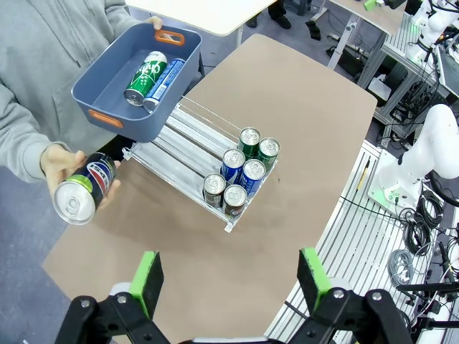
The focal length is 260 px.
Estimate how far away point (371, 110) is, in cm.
88.9
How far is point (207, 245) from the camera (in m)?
0.644
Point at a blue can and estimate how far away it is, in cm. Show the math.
Pixel: (254, 170)
Endpoints: (243, 173), (261, 182)
Size in pixels = √((261 − 243)² + (182 − 173)²) = 20 px
Physical size ≈ 4.6 cm
Distance from the camera = focal length × physical size / size in pixels = 260 × 4.6 / 20 = 59.8 cm
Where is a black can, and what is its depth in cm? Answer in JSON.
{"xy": [79, 196], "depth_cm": 31.5}
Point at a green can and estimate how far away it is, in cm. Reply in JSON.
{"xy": [152, 68], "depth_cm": 50.8}
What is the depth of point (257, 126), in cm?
80.2
